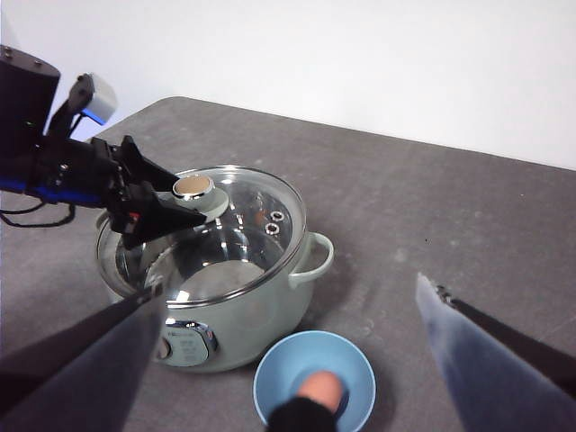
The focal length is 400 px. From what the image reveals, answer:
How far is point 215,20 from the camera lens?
2.951 feet

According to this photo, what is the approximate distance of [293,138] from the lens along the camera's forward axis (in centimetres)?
88.3

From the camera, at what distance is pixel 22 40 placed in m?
1.251

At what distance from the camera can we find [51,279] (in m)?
0.604

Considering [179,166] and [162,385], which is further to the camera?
[179,166]

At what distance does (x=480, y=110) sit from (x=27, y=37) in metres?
1.296

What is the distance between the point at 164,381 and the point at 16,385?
0.446m

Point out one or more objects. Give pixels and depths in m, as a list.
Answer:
- plate (271, 369): 0.425 m
- steamer (271, 307): 0.421 m
- egg (319, 388): 0.408 m

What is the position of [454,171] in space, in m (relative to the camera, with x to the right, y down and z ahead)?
(0.292, -0.079, 0.745)

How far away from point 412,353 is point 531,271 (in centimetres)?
21.8

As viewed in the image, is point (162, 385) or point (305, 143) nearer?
point (162, 385)

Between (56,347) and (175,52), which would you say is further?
(175,52)

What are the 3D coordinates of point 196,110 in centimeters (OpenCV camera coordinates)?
(-24.8, -26.3, 102.3)

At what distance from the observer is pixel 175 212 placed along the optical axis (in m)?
0.403

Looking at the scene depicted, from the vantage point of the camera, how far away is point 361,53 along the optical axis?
0.790 metres

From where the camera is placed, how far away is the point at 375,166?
2.547 feet

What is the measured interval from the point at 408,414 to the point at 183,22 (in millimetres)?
915

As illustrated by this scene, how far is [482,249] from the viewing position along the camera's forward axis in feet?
1.941
